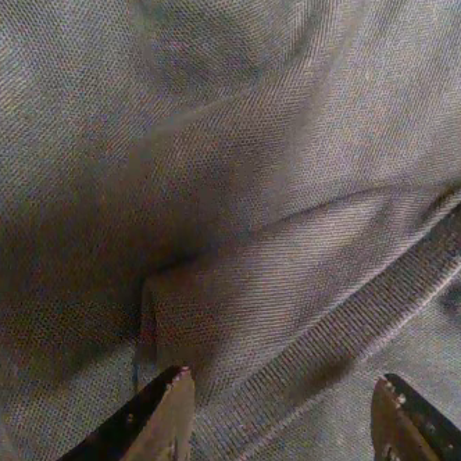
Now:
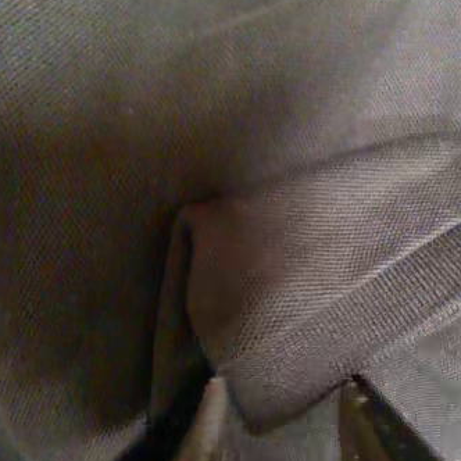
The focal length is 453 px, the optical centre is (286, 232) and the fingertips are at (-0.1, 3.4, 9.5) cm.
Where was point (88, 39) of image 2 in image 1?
[68, 143]
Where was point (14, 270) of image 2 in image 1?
[19, 329]
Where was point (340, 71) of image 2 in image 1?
[271, 149]
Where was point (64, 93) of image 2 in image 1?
[51, 188]
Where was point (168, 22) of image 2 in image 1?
[129, 124]
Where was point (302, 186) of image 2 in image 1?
[249, 255]
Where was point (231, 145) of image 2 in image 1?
[187, 219]
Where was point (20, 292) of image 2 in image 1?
[24, 348]
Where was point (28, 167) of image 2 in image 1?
[26, 249]
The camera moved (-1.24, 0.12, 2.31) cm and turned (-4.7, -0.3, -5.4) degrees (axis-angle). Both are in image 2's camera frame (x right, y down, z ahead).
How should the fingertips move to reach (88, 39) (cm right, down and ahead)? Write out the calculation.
Match in image 1: (68, 143)
Lens distortion: small
Corrected for the turn = (68, 143) rotated by (4.7, 0.3, 5.4) degrees = (78, 83)
Disparity in y = 83 - 39 = 44 px
Pixels from centre = 83 - 232 = -149 px
Depth = (focal length · move down - pixels from centre · move ahead) / disparity = (453 · 0.12 - (-149) · 2.31) / 44 = (54.36 - (-344.19)) / 44 = 398.55 / 44 = 9.1 cm
Right of the camera = (x - centre x) · depth / focal length = (88 - 286) · 9.1 / 453 = -4.0 cm
Down from the camera = (y - centre y) · depth / focal length = (39 - 232) · 9.1 / 453 = -3.9 cm
Offset = (right, down, depth) - fingertips = (-4.0, -3.9, 9.1) - (-0.1, 3.4, 9.5) = (-3.9, -7.3, -0.4) cm
If I closed now, would that point be between the fingertips? no
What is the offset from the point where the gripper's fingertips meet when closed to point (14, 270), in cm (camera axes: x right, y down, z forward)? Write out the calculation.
Match in image 1: (19, 329)
Lens distortion: small
Corrected for the turn = (19, 329) rotated by (4.7, 0.3, 5.4) degrees = (19, 266)
Disparity in x = 19 - 14 = 5 px, too small to triangulate
Depth ≈ 10.0 cm
Right of the camera = (x - centre x) · depth / focal length = (14 - 286) · 10.0 / 453 = -6.0 cm
Down from the camera = (y - centre y) · depth / focal length = (270 - 232) · 10.0 / 453 = 0.8 cm
Offset = (right, down, depth) - fingertips = (-6.0, 0.8, 10.0) - (-0.1, 3.4, 9.5) = (-5.9, -2.6, 0.5) cm
If I closed now, would that point be between the fingertips? no
